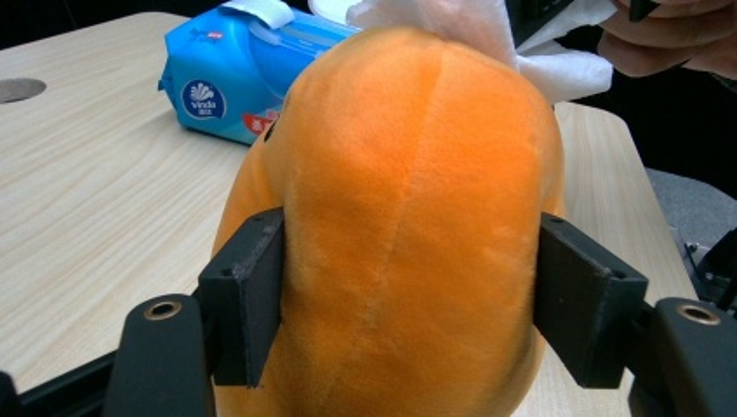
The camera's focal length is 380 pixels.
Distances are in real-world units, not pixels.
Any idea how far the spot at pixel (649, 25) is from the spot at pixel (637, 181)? 17.3 cm.
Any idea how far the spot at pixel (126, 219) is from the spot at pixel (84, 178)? 5.4 cm.
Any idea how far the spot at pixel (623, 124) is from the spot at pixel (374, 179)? 41.2 cm.
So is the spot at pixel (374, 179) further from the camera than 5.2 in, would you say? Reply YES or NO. NO.
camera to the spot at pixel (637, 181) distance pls 30.0 cm.
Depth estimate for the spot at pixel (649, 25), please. 16.6 cm.
